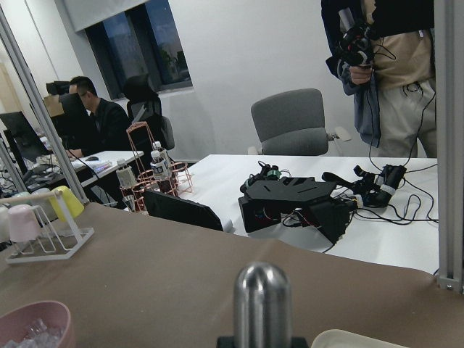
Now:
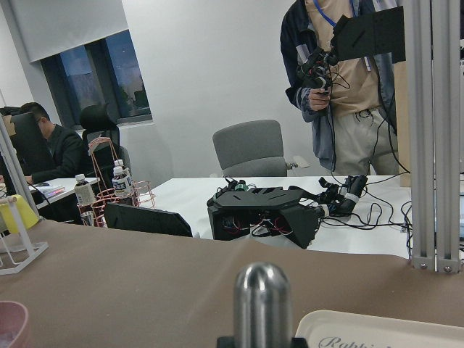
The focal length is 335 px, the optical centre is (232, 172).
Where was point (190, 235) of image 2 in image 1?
[219, 229]
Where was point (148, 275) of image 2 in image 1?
[179, 271]
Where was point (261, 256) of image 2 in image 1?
[284, 258]
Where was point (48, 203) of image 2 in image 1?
[97, 178]
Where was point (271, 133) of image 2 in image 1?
[312, 103]
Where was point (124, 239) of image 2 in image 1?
[159, 229]
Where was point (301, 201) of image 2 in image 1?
[334, 191]
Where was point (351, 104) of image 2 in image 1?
[399, 76]
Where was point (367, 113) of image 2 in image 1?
[417, 86]
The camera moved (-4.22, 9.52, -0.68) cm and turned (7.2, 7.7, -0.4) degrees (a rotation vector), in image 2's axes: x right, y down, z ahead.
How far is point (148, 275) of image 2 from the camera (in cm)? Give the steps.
In image 1: (179, 271)
Lens distortion: small
With the camera's turn undone = (179, 271) rotated by (-7.2, -7.7, 0.4) degrees = (127, 322)
Parallax in y = 322 - 275 = 47 px
Pixels from centre = 322 - 172 = 150 px
Depth = (focal length × move down - pixels from centre × move ahead) / parallax = (335 × 9.52 - 150 × (-0.68)) / 47 = (3189.2 - (-102)) / 47 = 3291.2 / 47 = 70.0 cm
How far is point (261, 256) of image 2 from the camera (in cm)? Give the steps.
In image 1: (284, 258)
Lens distortion: small
With the camera's turn undone = (284, 258) rotated by (-7.2, -7.7, 0.4) degrees = (239, 304)
Parallax in y = 304 - 256 = 48 px
Pixels from centre = 304 - 172 = 132 px
Depth = (focal length × move down - pixels from centre × move ahead) / parallax = (335 × 9.52 - 132 × (-0.68)) / 48 = (3189.2 - (-89.76)) / 48 = 3278.96 / 48 = 68.3 cm
